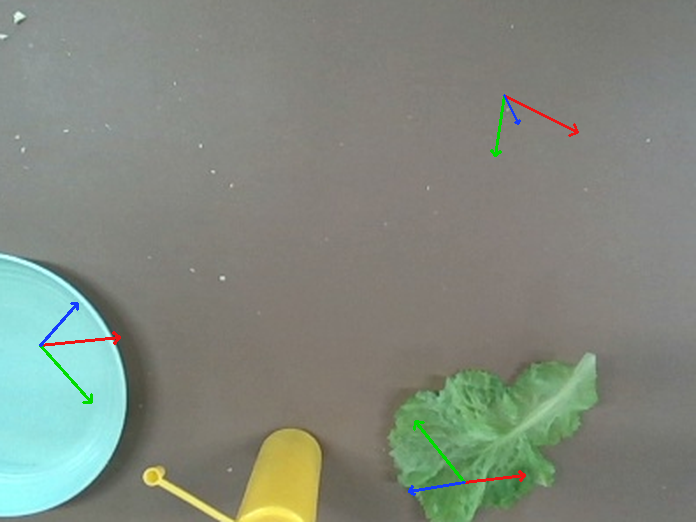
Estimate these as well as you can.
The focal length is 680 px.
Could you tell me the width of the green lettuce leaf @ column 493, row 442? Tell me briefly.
Approximately 106 millimeters.
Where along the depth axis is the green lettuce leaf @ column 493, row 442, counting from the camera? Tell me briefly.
Maybe 503 millimeters.
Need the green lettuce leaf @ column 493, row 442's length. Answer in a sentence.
My estimate is 162 millimeters.
